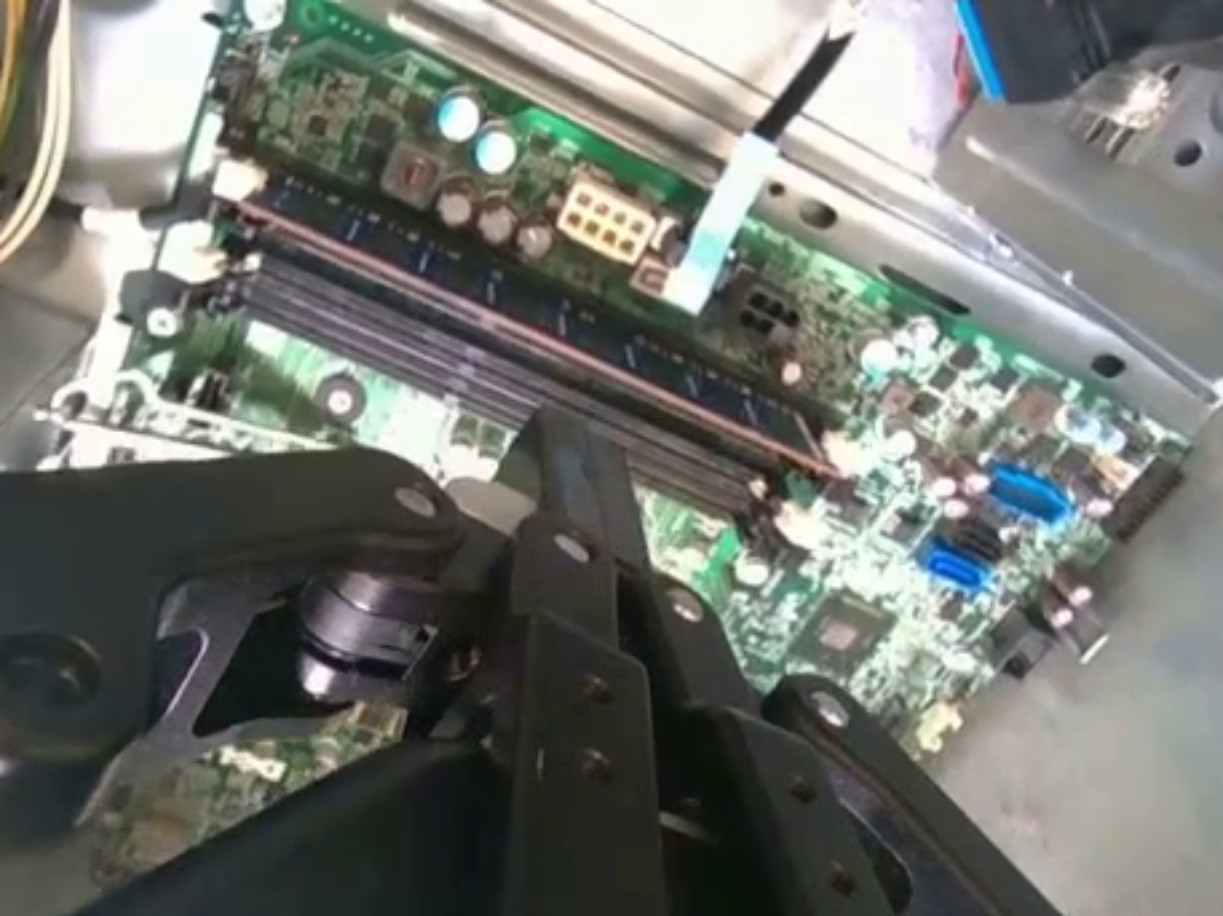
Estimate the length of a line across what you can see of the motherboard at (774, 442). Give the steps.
True size ≈ 23.5 cm
Endpoints: (198, 219), (1096, 568)
Apparent size = √((1096 - 198)² + (568 - 219)²) = 963 px
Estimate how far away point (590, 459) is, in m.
0.150
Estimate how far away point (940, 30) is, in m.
0.223
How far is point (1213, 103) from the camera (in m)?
0.155
